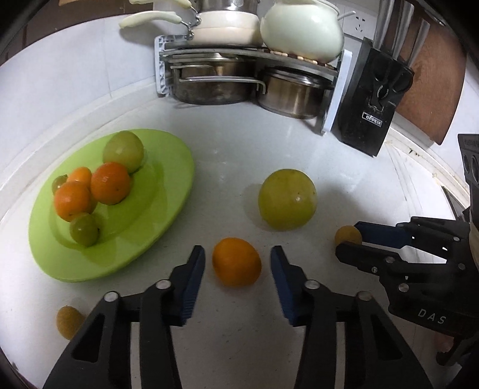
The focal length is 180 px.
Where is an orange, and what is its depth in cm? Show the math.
Location: (236, 262)
Edges: (212, 262), (261, 262)
Span in pixels = 261 - 212 = 49 px
True span ~ 3.2 cm
Distance from the camera = focal length * true span / span in pixels = 180 * 3.2 / 49 = 11.8 cm
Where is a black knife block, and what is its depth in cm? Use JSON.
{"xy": [371, 102], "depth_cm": 22.1}
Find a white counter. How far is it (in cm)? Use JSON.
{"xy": [239, 144], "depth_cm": 24.7}
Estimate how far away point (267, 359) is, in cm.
8.9
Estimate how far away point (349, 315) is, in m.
0.06
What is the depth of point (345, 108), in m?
0.28
